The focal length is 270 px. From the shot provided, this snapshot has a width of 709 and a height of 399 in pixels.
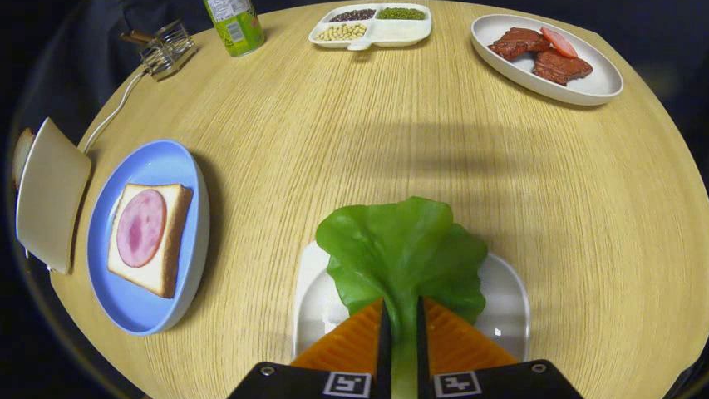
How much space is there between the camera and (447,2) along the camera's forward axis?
1.148ft

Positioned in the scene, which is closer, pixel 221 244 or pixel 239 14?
pixel 221 244

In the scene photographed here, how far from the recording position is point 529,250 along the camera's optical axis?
0.506 ft

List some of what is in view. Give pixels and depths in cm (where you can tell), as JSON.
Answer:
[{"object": "leafy greens", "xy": [398, 248]}, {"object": "blue plate", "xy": [148, 298]}, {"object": "cream toaster", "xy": [50, 194]}, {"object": "round wooden table", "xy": [398, 124], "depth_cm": 22.2}, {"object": "green bottle", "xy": [232, 12]}, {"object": "white square tray", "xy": [509, 298], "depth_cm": 13.5}]

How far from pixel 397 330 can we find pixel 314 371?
5.8cm

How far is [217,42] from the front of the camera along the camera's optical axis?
0.405 m

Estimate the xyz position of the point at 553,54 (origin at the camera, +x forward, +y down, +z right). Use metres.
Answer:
(0.207, -0.195, 0.218)

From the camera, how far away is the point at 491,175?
0.185m

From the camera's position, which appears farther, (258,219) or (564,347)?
(258,219)

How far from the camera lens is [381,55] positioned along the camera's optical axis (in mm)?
275

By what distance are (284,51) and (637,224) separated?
0.470 metres

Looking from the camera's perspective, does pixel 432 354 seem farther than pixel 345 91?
No

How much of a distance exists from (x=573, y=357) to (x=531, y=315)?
0.057m

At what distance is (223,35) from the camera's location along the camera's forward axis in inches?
11.62

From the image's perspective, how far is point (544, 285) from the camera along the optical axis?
141 millimetres

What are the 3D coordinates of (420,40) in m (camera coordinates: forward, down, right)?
(0.279, -0.229, 0.073)

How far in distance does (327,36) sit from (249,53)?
0.135 meters

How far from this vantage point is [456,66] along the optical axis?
24.7 centimetres
